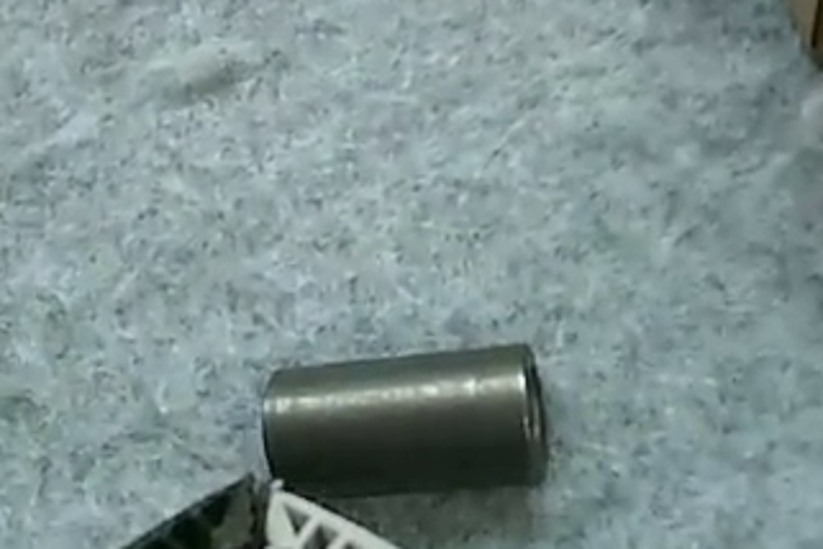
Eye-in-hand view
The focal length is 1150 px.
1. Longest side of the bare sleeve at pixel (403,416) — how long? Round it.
It's 4 centimeters long.
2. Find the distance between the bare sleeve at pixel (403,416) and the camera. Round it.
Depth: 14 centimeters.
